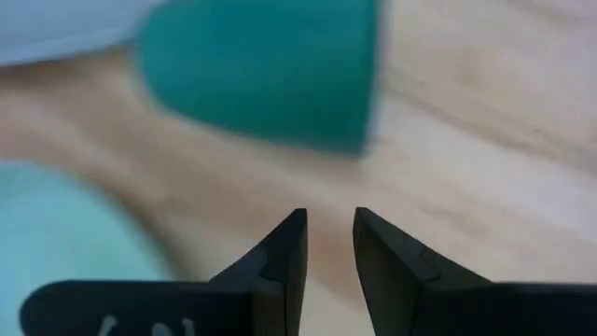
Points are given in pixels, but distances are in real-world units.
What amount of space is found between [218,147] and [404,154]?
10.6cm

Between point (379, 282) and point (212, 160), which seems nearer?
point (379, 282)

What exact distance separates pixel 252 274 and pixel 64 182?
171 millimetres

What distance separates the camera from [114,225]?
165 millimetres

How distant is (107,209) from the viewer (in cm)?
16.4

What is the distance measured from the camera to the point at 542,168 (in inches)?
5.84

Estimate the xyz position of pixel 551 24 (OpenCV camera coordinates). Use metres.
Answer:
(0.125, -0.073, 0.150)

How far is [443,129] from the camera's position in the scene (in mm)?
158

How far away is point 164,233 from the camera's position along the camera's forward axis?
0.185 meters

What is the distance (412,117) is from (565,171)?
0.077m

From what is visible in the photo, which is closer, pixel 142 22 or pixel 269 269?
pixel 269 269

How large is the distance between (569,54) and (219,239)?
207 millimetres

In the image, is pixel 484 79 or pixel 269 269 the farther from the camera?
pixel 484 79

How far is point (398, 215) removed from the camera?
0.526 ft

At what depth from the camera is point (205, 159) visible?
183mm

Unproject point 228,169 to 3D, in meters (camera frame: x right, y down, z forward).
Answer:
(-0.044, 0.000, 0.180)

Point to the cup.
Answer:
(266, 69)

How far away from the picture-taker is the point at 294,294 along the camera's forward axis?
0.244ft
